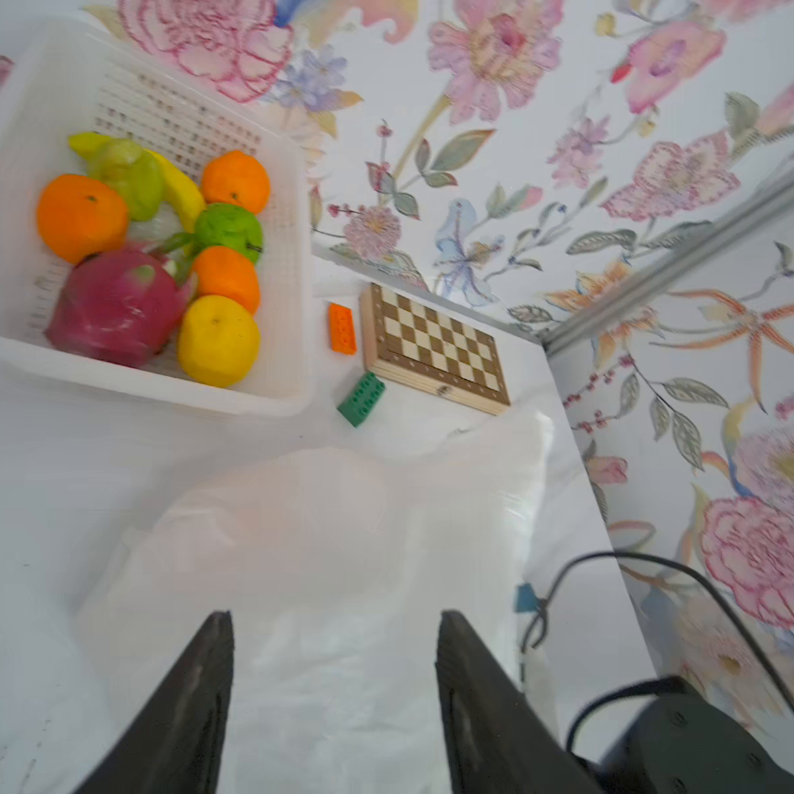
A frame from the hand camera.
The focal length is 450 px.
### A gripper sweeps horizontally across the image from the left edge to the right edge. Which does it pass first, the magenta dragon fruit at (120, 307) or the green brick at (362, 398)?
The magenta dragon fruit

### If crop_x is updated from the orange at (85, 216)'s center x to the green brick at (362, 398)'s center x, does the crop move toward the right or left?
Right

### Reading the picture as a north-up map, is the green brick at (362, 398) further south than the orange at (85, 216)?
Yes

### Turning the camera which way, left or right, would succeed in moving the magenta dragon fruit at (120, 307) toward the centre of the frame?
Left

